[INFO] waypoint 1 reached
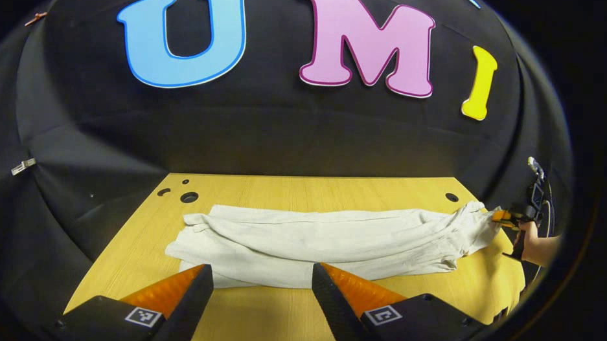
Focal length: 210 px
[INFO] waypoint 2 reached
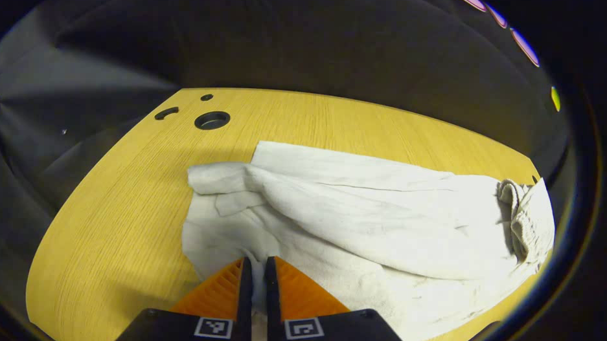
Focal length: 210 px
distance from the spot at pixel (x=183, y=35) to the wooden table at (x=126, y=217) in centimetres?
31.0 centimetres.
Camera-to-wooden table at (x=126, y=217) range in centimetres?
14.4 centimetres.
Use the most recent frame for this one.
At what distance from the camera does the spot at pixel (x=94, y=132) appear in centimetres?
26.1 centimetres.
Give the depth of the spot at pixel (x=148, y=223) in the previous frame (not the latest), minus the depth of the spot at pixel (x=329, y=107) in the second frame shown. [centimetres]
8.8 centimetres.
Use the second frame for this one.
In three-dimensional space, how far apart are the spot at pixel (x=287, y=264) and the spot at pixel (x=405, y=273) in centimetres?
10.2 centimetres.
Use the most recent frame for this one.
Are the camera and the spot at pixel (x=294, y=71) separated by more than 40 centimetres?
Nope.
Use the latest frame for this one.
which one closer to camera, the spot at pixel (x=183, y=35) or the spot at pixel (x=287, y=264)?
The spot at pixel (x=287, y=264).
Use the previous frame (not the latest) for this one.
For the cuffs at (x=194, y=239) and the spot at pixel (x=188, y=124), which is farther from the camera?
The spot at pixel (x=188, y=124).
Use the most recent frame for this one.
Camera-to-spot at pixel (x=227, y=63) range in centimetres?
28.6 centimetres.
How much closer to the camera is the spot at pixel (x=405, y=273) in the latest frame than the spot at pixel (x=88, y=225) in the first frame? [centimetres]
26.9 centimetres.
